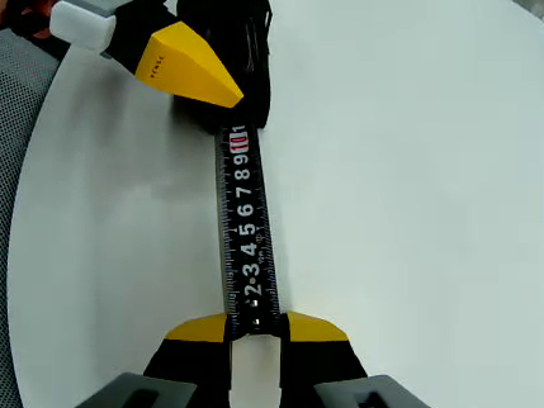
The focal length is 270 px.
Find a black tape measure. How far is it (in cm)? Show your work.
Pixel: (247, 260)
Opposite edges: (219, 233), (269, 229)
Size in pixels = √((269 - 219)² + (233 - 229)²) = 50 px
Physical size ≈ 2.2 cm
Distance from the camera = focal length × physical size / size in pixels = 270 × 2.2 / 50 = 11.9 cm
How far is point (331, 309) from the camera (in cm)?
13.1
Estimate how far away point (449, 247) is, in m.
0.135
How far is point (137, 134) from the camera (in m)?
0.180
